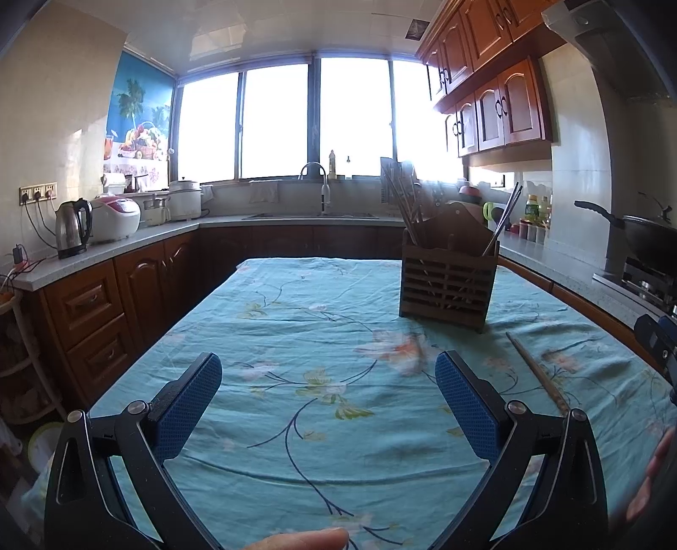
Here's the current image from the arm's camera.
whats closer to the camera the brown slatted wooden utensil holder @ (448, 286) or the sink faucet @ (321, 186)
That would be the brown slatted wooden utensil holder.
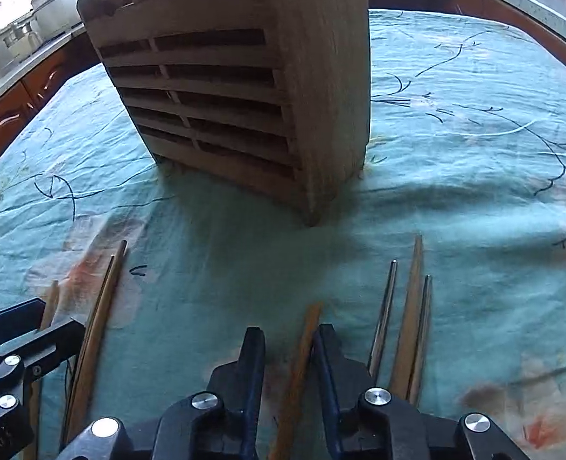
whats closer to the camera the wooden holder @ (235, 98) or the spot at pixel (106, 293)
That would be the wooden holder @ (235, 98).
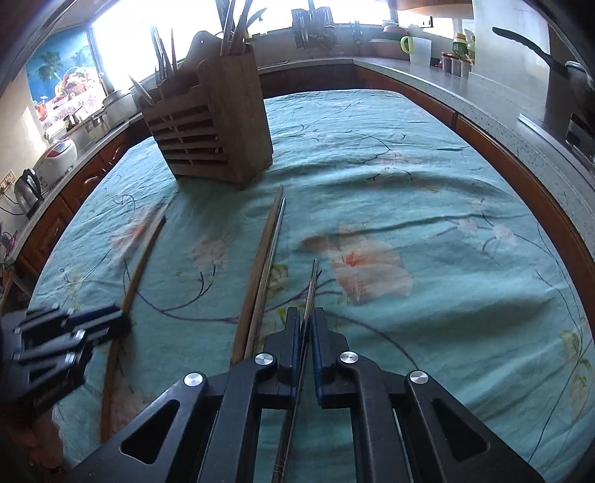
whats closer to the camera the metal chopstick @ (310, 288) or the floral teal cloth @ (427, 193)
That would be the metal chopstick.
